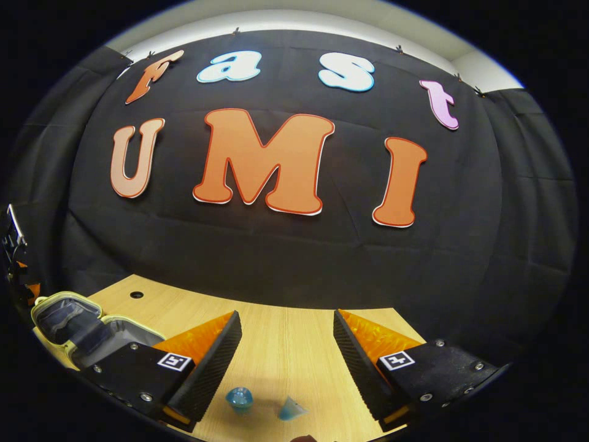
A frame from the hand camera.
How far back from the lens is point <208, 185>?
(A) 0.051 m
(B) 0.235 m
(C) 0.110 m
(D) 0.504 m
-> (D)
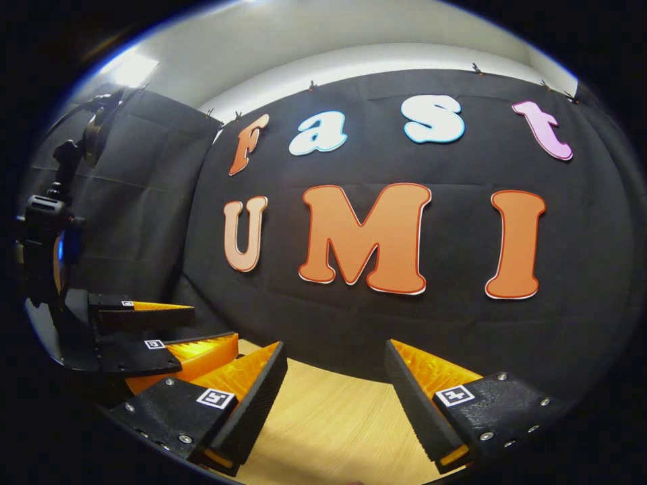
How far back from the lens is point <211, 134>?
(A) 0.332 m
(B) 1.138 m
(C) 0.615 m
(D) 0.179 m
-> (B)
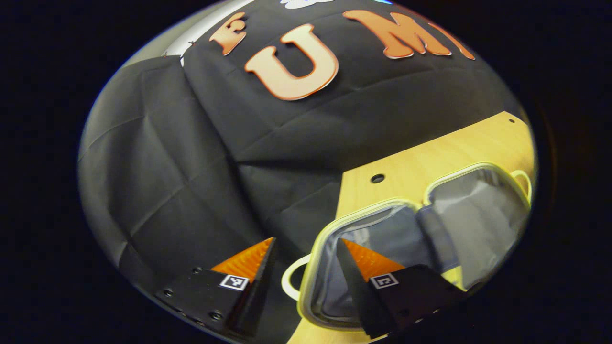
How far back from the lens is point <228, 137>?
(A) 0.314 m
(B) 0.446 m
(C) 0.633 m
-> (C)
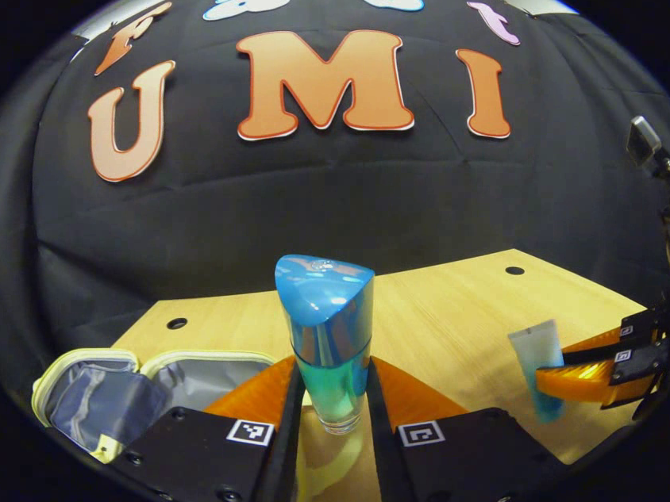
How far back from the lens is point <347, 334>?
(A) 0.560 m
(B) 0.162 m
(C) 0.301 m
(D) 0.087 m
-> (D)
